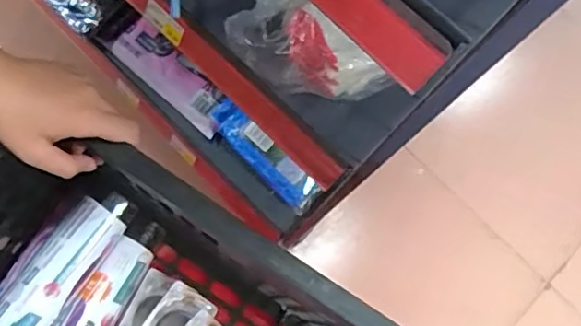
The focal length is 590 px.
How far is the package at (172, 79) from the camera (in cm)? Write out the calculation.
Opposite edges: (116, 38), (217, 131)
Physical span ≈ 24.5 cm
Span in the image = √((217 − 116)² + (131 − 38)²) = 137 px
Depth = focal length × physical span / span in the image = 590 × 24.5 / 137 = 105.5 cm
